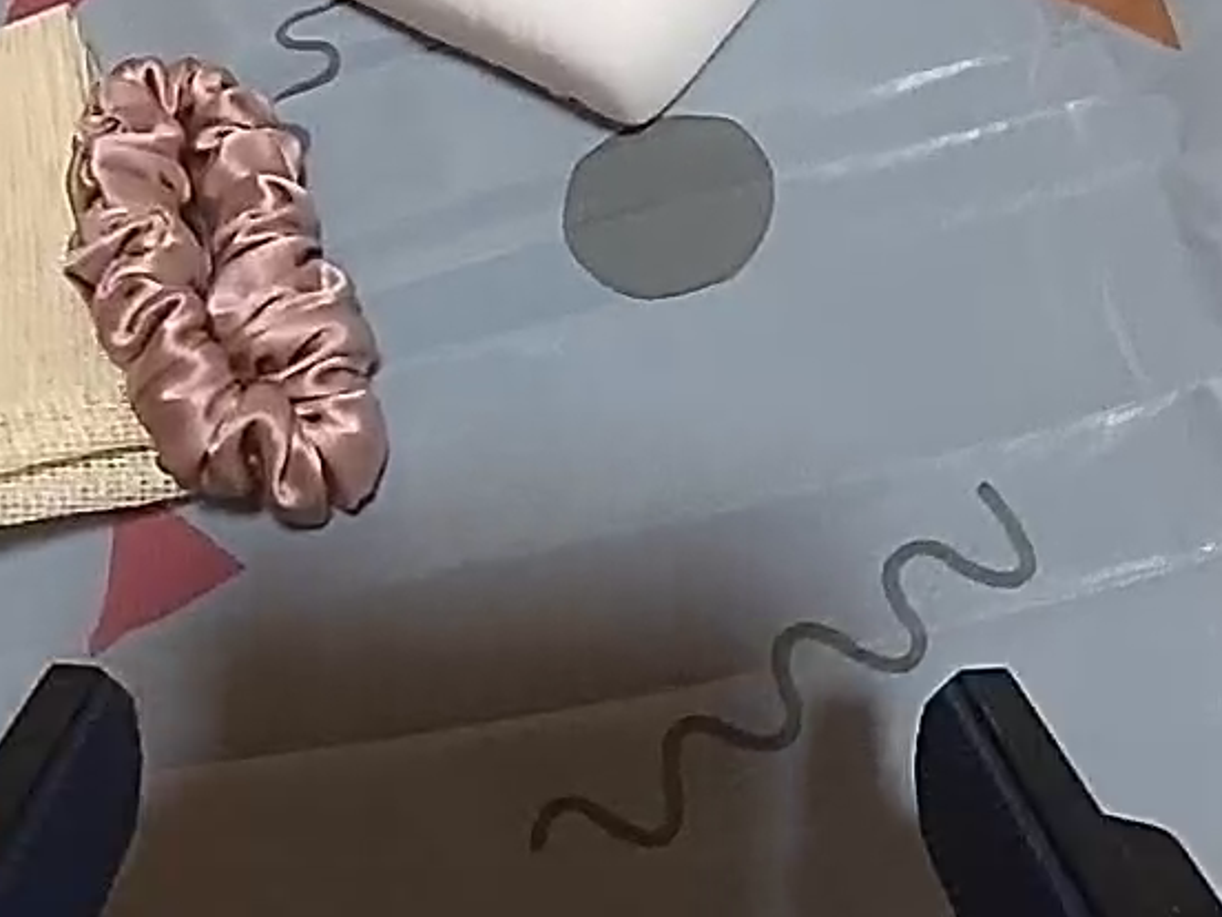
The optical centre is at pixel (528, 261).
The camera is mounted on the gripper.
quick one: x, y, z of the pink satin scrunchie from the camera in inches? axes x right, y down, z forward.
(-1.5, -0.1, 7.2)
